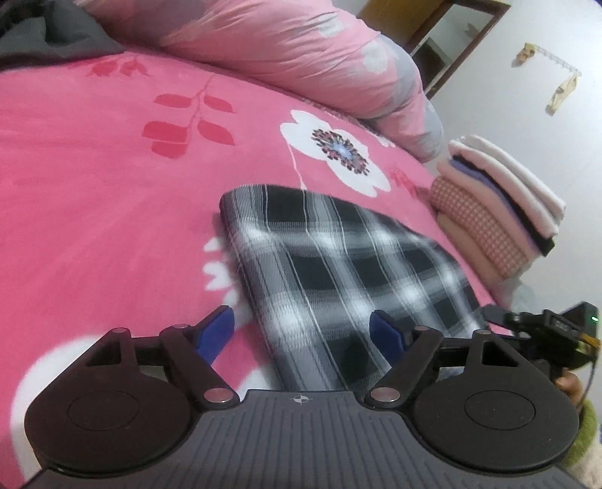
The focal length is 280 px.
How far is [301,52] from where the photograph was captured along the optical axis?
447mm

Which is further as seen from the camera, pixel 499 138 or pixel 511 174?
pixel 499 138

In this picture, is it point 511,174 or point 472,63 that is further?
point 472,63

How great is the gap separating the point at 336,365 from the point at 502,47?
7.671ft

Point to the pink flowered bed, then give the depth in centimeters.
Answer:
[94,188], 14.6 centimeters

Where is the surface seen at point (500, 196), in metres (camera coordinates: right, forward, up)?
(0.391, 0.454, 0.104)

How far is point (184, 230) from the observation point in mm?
173

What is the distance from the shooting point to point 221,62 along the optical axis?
16.53 inches

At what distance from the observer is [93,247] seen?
0.124 m

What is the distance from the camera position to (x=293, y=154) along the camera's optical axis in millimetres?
357

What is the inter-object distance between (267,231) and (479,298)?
1.398ft

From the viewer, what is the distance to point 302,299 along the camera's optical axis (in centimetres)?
15.6

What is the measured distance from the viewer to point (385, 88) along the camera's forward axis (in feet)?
2.032

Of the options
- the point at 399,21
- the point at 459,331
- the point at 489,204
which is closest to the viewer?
the point at 459,331

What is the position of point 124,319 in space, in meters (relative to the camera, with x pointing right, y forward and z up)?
(-0.086, 0.113, -0.034)

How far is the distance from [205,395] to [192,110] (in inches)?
12.90

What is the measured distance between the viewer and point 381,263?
0.222 m

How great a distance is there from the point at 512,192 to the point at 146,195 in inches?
22.54
